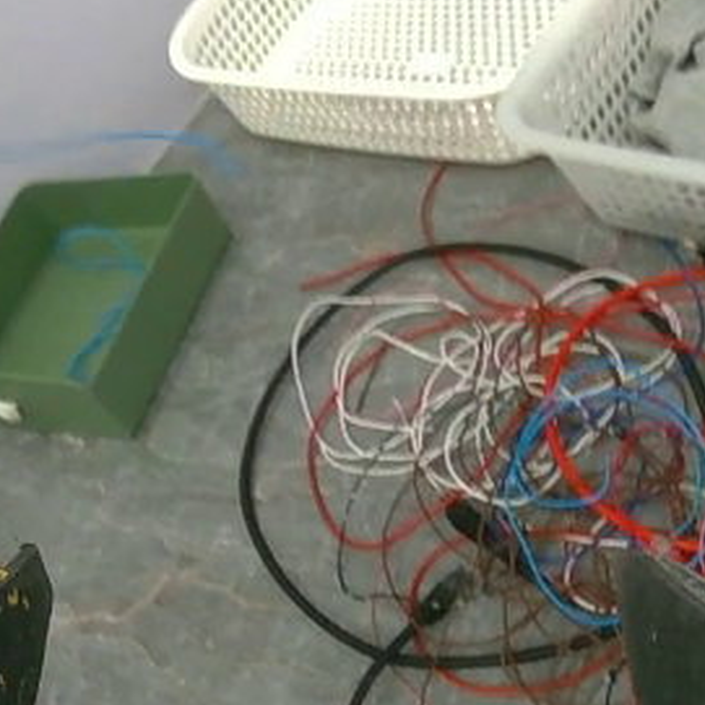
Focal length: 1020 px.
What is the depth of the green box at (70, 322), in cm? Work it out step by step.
True span ≈ 22.1 cm
Endpoints: (5, 424), (165, 175)
Span in the image = √((165 - 5)² + (424 - 175)²) = 296 px
Distance from the camera = focal length × true span / span in the image = 1020 × 22.1 / 296 = 76.2 cm
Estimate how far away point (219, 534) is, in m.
0.618
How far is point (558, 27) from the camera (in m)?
0.594
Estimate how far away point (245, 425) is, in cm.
66.0
